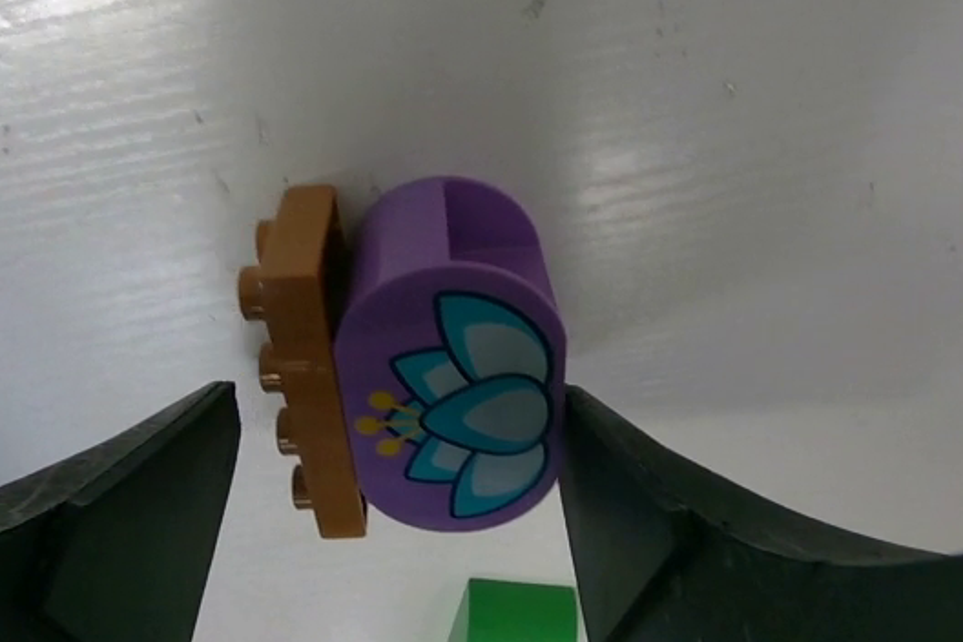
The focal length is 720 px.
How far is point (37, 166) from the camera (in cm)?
13.1
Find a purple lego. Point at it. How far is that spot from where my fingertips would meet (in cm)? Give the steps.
Where the fingertips would meet: at (392, 400), depth ~ 14.9 cm
Purple lego: at (451, 341), depth ~ 11.6 cm
Forward = object depth - fingertip depth = 11.6 - 14.9 = -3.3 cm
Right of the fingertips ~ 1.1 cm
Down from the fingertips ~ -1.4 cm
Straight-line distance = sqrt(forward**2 + right**2 + down**2) = sqrt((-3.3)**2 + 1.1**2 + (-1.4)**2) = 3.7 cm
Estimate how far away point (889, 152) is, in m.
0.131
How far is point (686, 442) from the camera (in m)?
0.173
